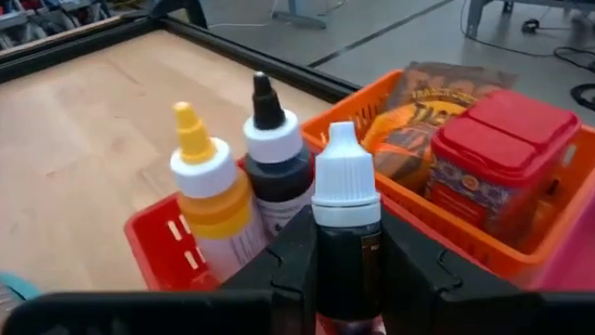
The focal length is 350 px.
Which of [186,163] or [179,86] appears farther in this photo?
[179,86]

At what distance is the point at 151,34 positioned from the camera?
0.610 meters

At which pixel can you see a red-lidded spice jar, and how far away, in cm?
[501,157], 14.7 cm

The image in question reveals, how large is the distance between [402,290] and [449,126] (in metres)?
0.118

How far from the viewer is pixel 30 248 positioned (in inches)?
10.23

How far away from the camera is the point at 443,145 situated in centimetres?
16.3

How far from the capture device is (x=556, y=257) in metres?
0.145

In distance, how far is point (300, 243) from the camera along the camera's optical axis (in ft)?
0.252

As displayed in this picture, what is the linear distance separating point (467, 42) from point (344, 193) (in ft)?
8.757

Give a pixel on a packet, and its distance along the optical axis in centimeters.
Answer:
(424, 104), 25.1 centimeters

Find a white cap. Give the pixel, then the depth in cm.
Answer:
[346, 217], 8.7 cm

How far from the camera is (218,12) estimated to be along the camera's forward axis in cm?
356.7

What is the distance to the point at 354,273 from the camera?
0.288 ft

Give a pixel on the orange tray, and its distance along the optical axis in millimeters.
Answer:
(571, 174), 206 millimeters

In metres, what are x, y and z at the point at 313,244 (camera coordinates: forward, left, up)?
(0.077, -0.004, -0.017)

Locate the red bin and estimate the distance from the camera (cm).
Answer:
(156, 240), 19.4 cm

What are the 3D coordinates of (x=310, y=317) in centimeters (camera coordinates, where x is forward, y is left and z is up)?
(6.9, -0.3, -2.9)

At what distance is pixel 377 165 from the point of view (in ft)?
0.706

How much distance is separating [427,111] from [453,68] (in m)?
0.037

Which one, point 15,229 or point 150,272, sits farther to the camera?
point 15,229

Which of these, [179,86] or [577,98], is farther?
[577,98]

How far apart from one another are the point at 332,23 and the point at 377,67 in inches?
37.30
